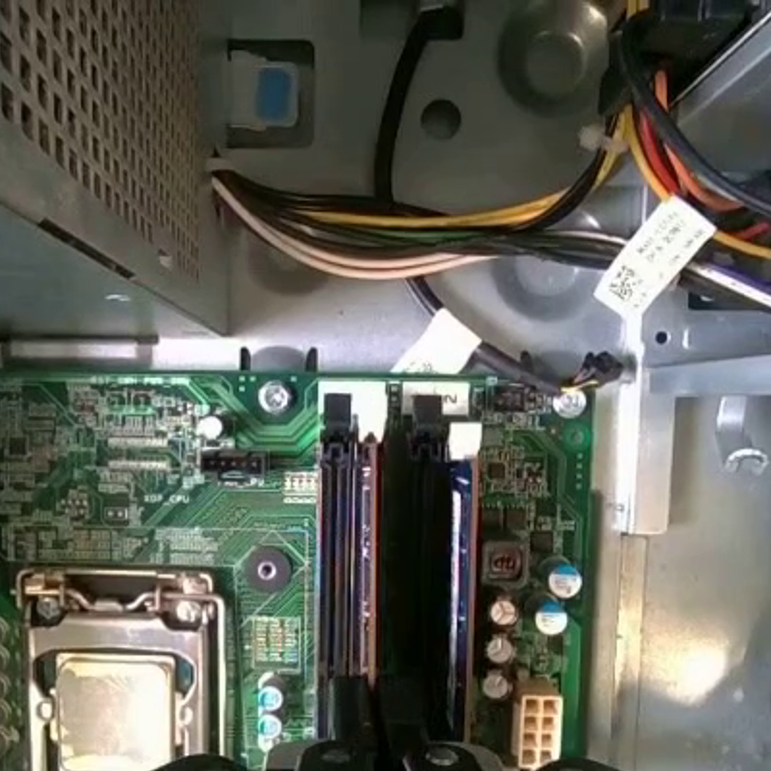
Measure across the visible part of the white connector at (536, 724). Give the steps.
Actual span ≈ 1.2 cm
Edges: (511, 724), (561, 724)
Apparent span = 561 - 511 = 50 px
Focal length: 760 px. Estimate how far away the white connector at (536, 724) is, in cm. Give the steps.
Depth = focal length × actual span / apparent span = 760 × 1.2 / 50 = 18.2 cm
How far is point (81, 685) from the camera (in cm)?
19.1
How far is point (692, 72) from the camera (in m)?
0.13
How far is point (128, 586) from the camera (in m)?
0.19
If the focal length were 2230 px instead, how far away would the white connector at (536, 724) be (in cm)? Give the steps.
Depth = focal length × actual span / apparent span = 2230 × 1.2 / 50 = 53.5 cm
